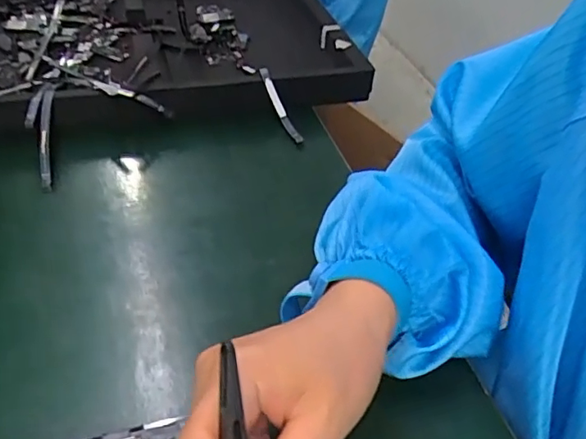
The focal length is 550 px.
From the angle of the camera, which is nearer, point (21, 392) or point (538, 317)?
point (538, 317)

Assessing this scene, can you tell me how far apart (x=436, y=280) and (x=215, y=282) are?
14.9cm

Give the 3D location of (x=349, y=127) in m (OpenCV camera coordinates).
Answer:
(0.084, -0.137, 0.812)

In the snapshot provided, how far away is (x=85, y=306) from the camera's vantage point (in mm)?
354

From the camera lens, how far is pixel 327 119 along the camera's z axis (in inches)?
31.12

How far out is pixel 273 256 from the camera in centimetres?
39.0

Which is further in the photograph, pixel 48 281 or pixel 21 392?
pixel 48 281

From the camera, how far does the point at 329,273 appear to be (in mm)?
305

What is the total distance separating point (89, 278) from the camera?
0.372 meters

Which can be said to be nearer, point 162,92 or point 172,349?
point 172,349

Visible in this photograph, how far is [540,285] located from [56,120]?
0.392 metres

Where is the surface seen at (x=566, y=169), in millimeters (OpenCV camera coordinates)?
(129, -24, 257)

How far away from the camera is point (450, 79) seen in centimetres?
36.3

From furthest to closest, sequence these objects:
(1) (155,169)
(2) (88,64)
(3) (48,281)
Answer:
(2) (88,64), (1) (155,169), (3) (48,281)

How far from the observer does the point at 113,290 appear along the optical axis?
365mm

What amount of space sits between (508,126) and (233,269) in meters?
0.198

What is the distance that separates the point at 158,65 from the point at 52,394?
32.6 cm

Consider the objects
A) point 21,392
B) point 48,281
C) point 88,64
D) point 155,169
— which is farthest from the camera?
point 88,64

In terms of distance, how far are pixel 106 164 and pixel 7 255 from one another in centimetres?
12.2

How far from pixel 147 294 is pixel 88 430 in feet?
0.308

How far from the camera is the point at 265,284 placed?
0.371 meters

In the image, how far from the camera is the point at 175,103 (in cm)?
48.5

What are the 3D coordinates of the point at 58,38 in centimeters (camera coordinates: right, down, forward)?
(-25.5, -19.8, 59.4)
